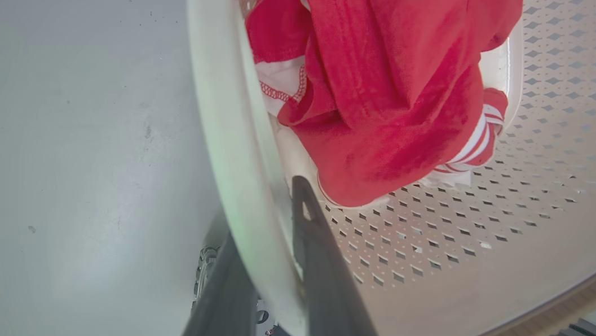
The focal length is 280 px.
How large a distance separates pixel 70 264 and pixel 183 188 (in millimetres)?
225

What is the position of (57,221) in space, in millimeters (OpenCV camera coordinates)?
(-379, 84, 413)

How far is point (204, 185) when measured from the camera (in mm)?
468

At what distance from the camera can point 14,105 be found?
1.182ft

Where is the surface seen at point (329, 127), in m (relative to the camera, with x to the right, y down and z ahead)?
(0.023, -0.029, 0.203)

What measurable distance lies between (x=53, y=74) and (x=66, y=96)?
0.033 metres

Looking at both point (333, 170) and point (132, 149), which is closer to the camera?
point (333, 170)

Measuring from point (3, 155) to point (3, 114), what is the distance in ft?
0.195

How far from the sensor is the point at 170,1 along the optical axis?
0.384 metres

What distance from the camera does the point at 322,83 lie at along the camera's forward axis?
183 millimetres

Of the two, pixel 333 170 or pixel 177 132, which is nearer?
pixel 333 170

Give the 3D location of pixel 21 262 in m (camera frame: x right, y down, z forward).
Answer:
(-0.448, 0.154, 0.414)

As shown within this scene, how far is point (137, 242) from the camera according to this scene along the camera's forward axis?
17.98 inches

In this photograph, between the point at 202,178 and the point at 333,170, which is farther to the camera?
the point at 202,178

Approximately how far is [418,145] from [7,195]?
0.561 metres

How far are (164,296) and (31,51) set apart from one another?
44.1cm

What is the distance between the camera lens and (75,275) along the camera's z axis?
17.37 inches

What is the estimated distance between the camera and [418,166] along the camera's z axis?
8.15 inches

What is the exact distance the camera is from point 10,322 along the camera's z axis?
0.441 meters

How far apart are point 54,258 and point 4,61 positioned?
305mm

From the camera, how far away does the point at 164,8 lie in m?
0.385
